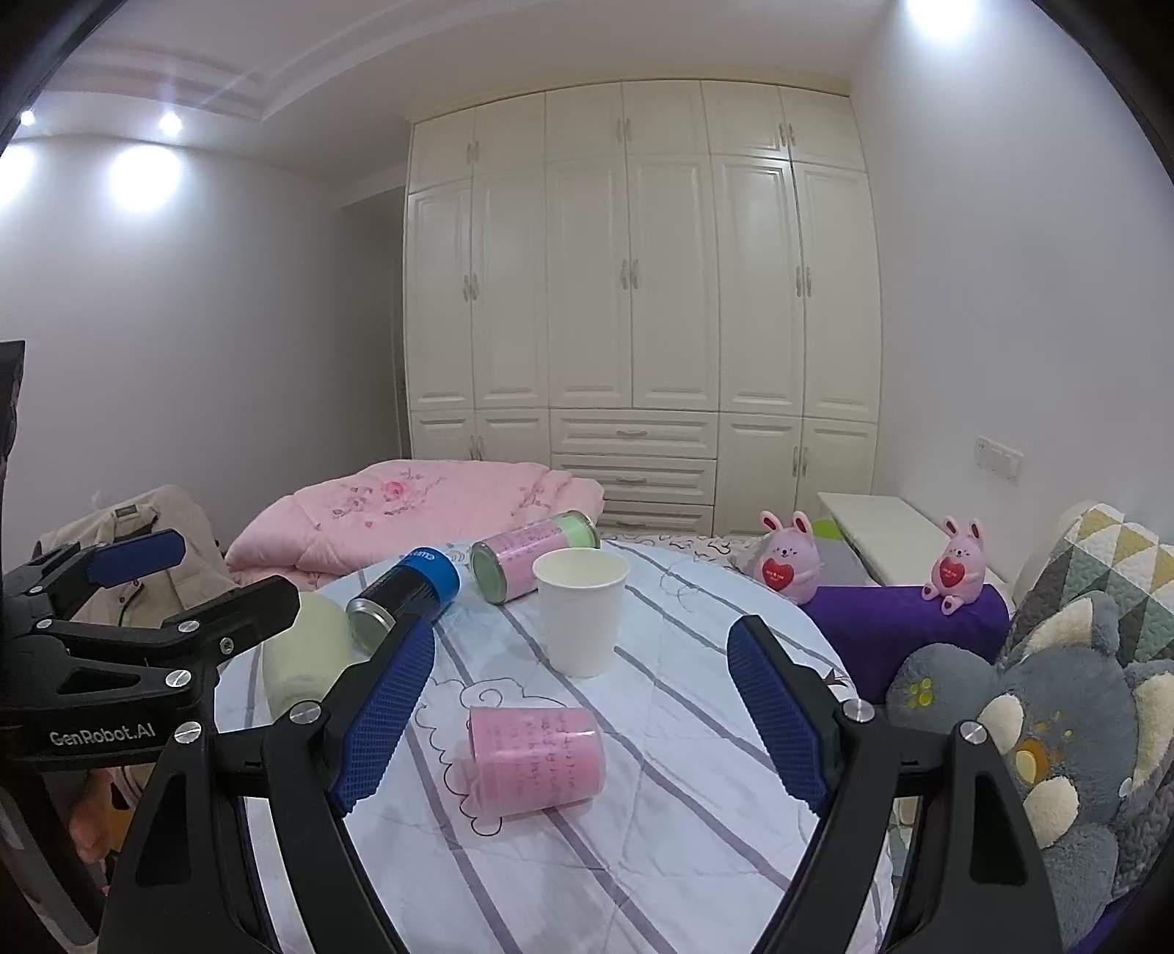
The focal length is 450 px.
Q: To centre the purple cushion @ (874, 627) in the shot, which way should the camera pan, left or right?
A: right
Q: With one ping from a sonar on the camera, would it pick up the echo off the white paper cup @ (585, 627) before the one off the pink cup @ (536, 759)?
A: no
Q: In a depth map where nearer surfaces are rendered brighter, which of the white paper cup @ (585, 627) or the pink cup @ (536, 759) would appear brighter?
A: the pink cup
